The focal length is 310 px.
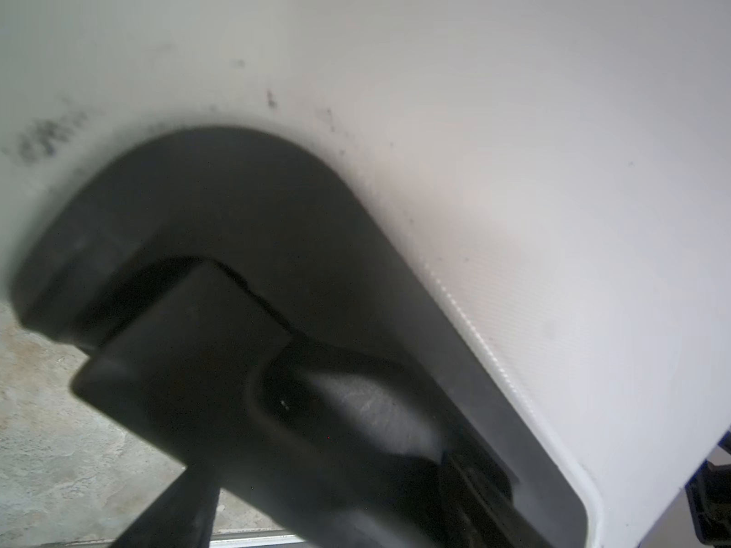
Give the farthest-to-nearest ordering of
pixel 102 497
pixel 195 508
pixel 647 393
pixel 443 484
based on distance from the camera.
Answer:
pixel 102 497 → pixel 647 393 → pixel 443 484 → pixel 195 508

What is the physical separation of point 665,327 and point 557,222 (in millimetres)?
67

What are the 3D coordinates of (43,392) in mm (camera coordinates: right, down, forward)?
(-231, 80, 197)

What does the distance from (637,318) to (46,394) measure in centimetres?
33.6

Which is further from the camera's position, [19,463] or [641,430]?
[19,463]

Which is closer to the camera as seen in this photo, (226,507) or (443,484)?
(443,484)

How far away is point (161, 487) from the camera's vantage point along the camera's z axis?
244mm

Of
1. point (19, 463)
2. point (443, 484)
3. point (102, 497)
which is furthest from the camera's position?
point (102, 497)

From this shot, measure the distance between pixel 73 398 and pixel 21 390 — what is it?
30 mm

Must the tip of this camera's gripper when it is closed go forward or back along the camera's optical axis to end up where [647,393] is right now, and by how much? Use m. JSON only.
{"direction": "forward", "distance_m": 0.022}

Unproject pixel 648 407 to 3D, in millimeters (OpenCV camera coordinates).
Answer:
(101, 45, 119)

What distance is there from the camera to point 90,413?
0.21m

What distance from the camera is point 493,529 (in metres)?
0.07

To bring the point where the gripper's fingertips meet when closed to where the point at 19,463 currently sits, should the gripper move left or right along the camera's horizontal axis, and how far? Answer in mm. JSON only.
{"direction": "left", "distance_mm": 243}

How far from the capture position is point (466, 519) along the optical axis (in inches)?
3.03

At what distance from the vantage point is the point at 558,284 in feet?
0.30

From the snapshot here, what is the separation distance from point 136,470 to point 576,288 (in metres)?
0.32

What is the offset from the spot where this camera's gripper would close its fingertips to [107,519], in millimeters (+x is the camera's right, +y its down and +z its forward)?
(-203, 136, 134)

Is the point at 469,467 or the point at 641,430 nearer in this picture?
the point at 469,467

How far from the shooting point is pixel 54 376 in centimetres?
19.9

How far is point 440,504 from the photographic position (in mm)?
94

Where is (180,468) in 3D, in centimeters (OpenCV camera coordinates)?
(-16.0, 15.7, 24.7)

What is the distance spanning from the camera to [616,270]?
0.296 feet

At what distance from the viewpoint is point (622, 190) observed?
8.3 cm

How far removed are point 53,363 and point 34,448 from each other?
2.50 inches

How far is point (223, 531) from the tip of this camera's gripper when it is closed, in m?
0.28
